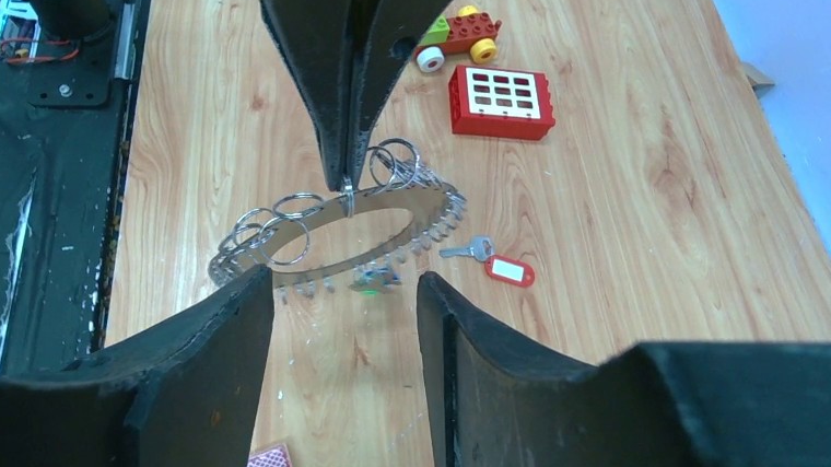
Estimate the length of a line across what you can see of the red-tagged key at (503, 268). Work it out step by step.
Real size: about 4.8 cm
Edge pixels: (485, 263), (534, 278)
Apparent size = sqrt((534 - 485)^2 + (278 - 263)^2) = 51 px
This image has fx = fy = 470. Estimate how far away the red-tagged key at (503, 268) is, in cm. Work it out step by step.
Depth = focal length * real size / apparent size = 470 * 4.8 / 51 = 44.2 cm
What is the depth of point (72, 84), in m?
0.442
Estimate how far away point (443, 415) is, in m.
0.094
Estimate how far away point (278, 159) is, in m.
0.449
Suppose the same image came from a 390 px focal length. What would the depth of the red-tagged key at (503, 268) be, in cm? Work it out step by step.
Depth = focal length * real size / apparent size = 390 * 4.8 / 51 = 36.7 cm
